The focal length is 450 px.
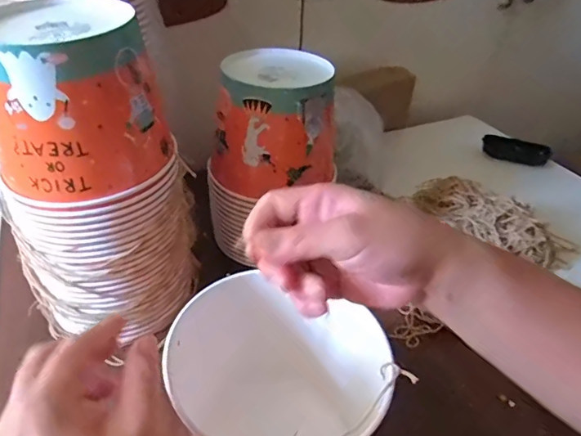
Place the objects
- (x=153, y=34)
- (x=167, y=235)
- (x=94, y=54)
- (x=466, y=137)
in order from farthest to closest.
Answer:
(x=466, y=137)
(x=153, y=34)
(x=167, y=235)
(x=94, y=54)

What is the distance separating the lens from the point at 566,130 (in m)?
1.14

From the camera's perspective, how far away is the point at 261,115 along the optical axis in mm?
480

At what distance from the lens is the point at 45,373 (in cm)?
22.2

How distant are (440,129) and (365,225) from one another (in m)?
0.74

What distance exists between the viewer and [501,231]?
0.61 metres

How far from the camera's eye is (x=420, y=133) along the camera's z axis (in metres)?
0.91

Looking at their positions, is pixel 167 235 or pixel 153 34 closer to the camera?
pixel 167 235

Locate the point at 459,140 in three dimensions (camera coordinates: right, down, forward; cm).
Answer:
(33.2, -15.4, 90.7)

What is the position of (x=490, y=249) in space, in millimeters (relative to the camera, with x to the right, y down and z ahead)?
(118, 18, 276)

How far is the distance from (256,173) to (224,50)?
389 millimetres

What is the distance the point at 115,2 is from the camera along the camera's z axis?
1.266 ft

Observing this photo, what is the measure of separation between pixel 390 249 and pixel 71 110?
0.858ft

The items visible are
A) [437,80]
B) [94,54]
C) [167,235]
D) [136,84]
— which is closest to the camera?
[94,54]

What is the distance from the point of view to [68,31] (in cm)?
36.3

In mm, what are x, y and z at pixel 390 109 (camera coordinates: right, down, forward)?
(208, -229, 955)

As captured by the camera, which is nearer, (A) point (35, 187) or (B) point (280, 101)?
(A) point (35, 187)

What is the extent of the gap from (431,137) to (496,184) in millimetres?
148

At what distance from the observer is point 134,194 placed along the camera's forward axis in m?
0.41

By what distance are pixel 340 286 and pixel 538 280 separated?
0.12m

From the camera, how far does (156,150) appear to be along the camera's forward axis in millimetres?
413

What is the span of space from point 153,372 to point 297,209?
0.409 feet

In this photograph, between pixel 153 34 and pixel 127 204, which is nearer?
pixel 127 204
